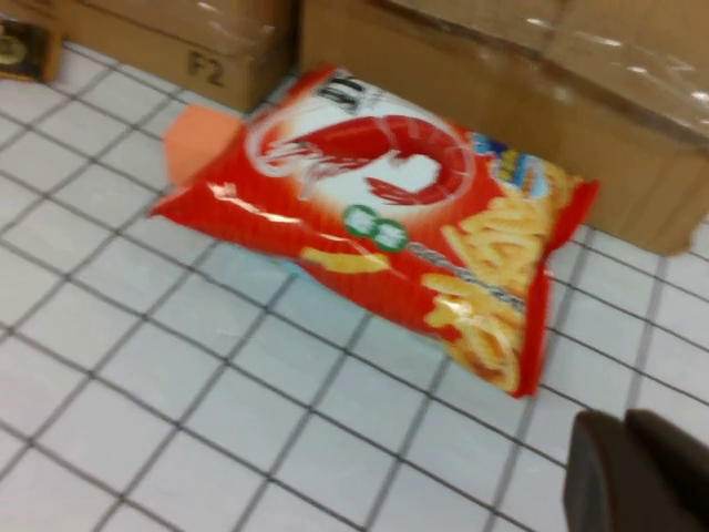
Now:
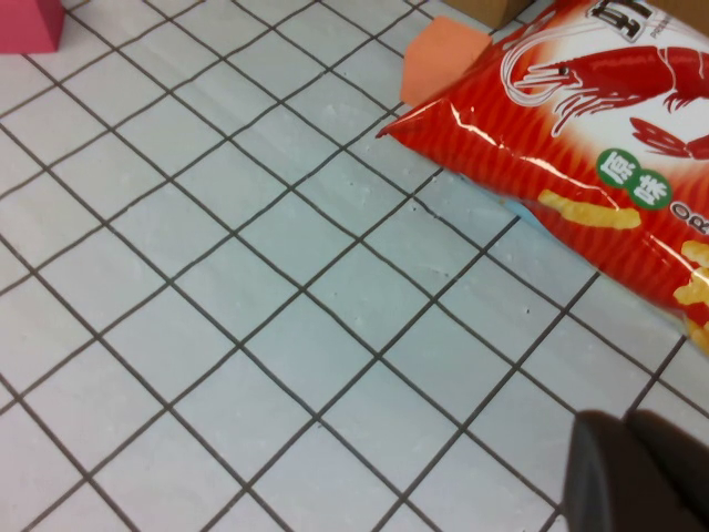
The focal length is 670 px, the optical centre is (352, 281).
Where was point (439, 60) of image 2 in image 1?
[197, 143]
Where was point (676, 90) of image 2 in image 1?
[396, 150]
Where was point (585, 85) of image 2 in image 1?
[322, 154]
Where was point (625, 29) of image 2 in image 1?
[347, 104]
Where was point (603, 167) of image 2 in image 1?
[348, 221]
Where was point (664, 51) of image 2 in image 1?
[381, 119]
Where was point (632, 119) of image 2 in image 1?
[365, 178]
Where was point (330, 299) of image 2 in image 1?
[125, 380]
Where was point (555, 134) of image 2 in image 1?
[303, 198]
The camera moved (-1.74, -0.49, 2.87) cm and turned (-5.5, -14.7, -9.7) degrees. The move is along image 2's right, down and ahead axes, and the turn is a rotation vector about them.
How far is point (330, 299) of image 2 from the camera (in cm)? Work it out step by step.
In image 1: (125, 380)
Lens distortion: small
With the camera's turn undone = (125, 380) rotated by (5.5, 14.7, 9.7) degrees = (298, 288)
Shift in x = 298 - 330 = -32 px
Pixels from centre = 298 - 352 = -54 px
Depth = (focal length × move right - pixels from centre × move ahead) / shift = (670 × (-1.74) - (-54) × 2.87) / (-32) = (-1165.8 - (-154.98)) / (-32) = -1010.82 / (-32) = 31.6 cm
